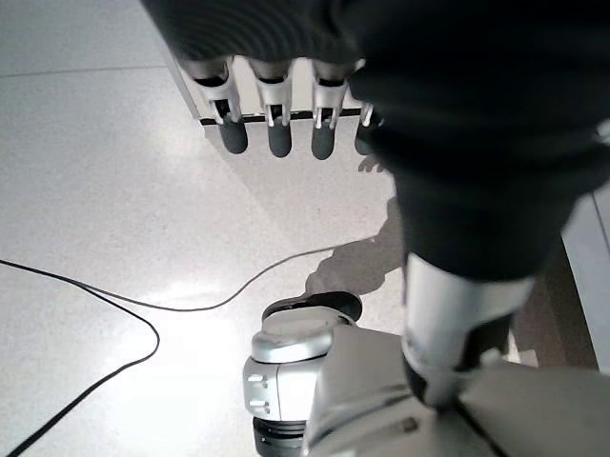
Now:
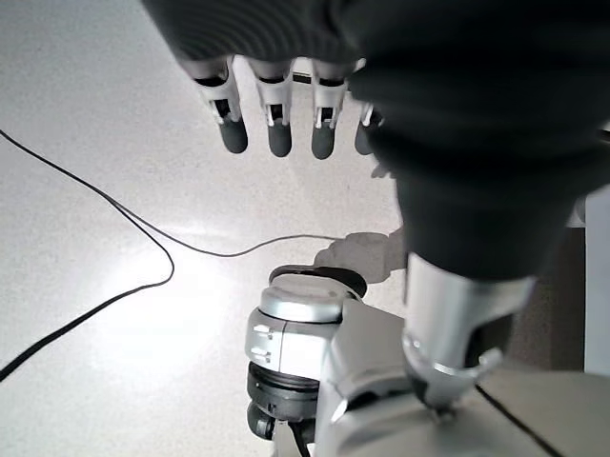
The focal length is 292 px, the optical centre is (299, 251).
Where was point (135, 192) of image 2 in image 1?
[106, 271]
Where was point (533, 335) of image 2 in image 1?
[539, 308]
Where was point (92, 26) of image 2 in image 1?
[29, 119]
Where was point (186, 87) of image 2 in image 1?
[135, 155]
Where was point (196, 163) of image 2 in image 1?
[162, 225]
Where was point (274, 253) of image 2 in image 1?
[261, 295]
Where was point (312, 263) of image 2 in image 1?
[302, 292]
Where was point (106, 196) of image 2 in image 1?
[77, 283]
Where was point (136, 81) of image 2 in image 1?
[84, 161]
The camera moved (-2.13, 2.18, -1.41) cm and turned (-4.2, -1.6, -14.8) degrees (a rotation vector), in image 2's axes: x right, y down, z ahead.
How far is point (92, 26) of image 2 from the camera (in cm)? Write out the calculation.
Match in image 1: (29, 119)
Lens distortion: too large to triangulate
Estimated depth ≈ 68.2 cm
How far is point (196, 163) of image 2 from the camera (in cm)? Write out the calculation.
Match in image 1: (162, 225)
Lens distortion: small
Corrected for the turn = (162, 225) rotated by (4.2, 1.6, 14.8) degrees = (184, 171)
Shift in x = 184 - 196 = -12 px
Pixels from centre = 184 - 299 = -115 px
Depth = (focal length · move right - pixels from centre · move ahead) / shift = (292 · (-2.13) - (-115) · (-1.41)) / (-12) = (-621.96 - 162.15) / (-12) = -784.11 / (-12) = 65.3 cm
